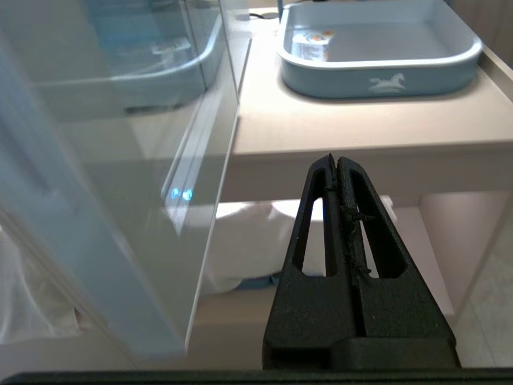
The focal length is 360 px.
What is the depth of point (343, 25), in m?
0.811
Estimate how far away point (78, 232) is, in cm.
16.7
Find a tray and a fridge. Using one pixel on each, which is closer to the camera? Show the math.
Tray: at (401, 50), depth ≈ 71.0 cm
Fridge: at (98, 69), depth ≈ 17.0 cm
Depths: 17.0 < 71.0
Closer: fridge
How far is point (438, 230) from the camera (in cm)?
90.1
